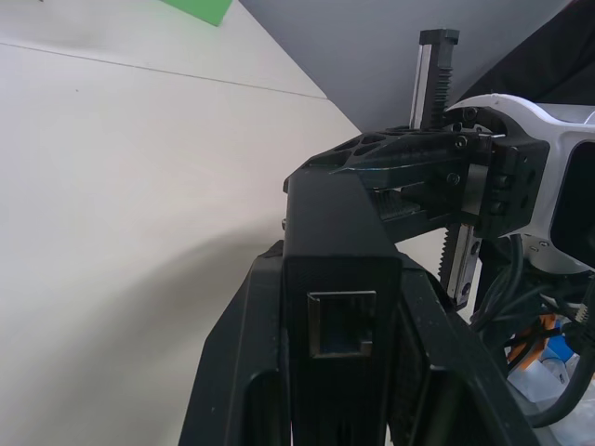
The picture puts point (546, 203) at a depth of 13.7 centimetres.
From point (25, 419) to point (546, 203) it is 21.8 centimetres.
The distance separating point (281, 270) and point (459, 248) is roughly 11.6 centimetres.
